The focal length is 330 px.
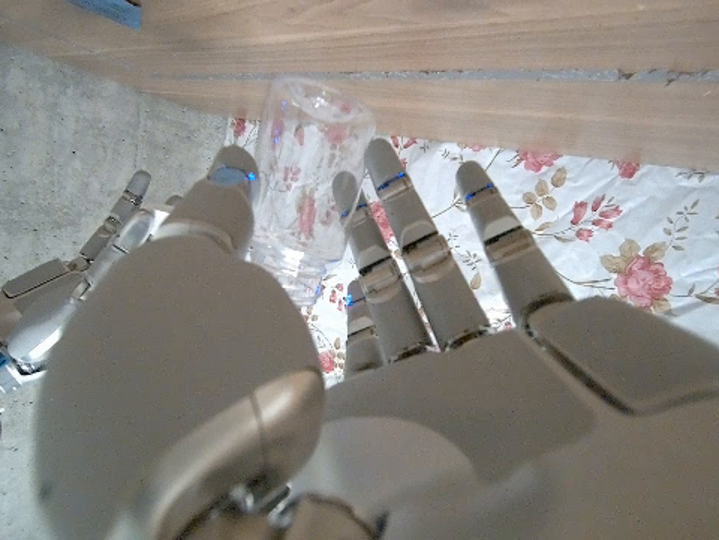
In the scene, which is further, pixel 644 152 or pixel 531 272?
pixel 644 152

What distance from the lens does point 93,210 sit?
28.26 inches

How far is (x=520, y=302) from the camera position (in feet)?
0.33

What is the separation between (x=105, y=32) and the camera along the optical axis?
1.228 ft

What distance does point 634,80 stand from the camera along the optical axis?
9.23 inches

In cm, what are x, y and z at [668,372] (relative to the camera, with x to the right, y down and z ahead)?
(5.0, 1.6, 5.7)

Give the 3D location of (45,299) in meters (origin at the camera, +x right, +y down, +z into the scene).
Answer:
(-0.245, 0.021, 0.248)

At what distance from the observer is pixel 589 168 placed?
0.47 m

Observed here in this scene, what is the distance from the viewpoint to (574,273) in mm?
486

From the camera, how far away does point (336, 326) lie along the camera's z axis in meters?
0.72

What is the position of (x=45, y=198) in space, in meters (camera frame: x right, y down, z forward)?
(-0.635, -0.132, 0.647)

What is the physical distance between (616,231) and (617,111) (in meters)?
0.22

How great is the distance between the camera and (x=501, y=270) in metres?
0.11

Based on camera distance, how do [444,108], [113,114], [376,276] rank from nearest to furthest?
[376,276] → [444,108] → [113,114]

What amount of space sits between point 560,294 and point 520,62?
0.21m

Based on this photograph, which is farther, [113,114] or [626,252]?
[113,114]

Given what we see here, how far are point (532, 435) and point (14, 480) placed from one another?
1141 mm

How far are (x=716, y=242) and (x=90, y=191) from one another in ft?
3.46

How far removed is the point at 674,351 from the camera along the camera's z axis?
0.195 feet

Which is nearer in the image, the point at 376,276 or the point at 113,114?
the point at 376,276

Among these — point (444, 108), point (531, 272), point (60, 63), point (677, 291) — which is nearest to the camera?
point (531, 272)

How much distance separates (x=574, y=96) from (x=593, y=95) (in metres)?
0.01

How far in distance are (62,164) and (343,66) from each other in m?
0.68
